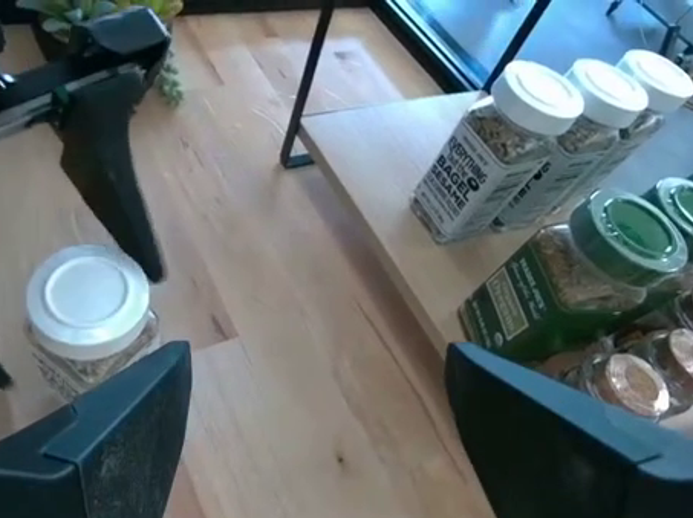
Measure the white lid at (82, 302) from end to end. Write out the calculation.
True span ≈ 4.4 cm
Edge pixels: (26, 302), (149, 302)
Apparent span = 149 - 26 = 123 px
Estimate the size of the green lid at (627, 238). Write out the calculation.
True span ≈ 4.2 cm
Edge pixels: (587, 198), (664, 275)
Apparent span = sqrt((664 - 587)^2 + (275 - 198)^2) = 109 px
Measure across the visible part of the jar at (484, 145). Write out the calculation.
True span ≈ 5.0 cm
Edge pixels: (459, 124), (525, 180)
Apparent span = sqrt((525 - 459)^2 + (180 - 124)^2) = 87 px
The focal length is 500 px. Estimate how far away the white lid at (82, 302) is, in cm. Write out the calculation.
Distance = focal length * true span / apparent span = 500 * 4.4 / 123 = 17.9 cm
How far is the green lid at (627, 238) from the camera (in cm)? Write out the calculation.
Distance = focal length * true span / apparent span = 500 * 4.2 / 109 = 19.3 cm
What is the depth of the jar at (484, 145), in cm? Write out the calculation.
Distance = focal length * true span / apparent span = 500 * 5.0 / 87 = 28.7 cm
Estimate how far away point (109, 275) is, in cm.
19.1
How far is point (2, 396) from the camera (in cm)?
25.9
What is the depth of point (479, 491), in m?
0.287
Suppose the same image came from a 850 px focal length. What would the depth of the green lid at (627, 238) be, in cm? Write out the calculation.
Distance = focal length * true span / apparent span = 850 * 4.2 / 109 = 32.8 cm
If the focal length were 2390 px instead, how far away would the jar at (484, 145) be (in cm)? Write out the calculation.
Distance = focal length * true span / apparent span = 2390 * 5.0 / 87 = 137.4 cm
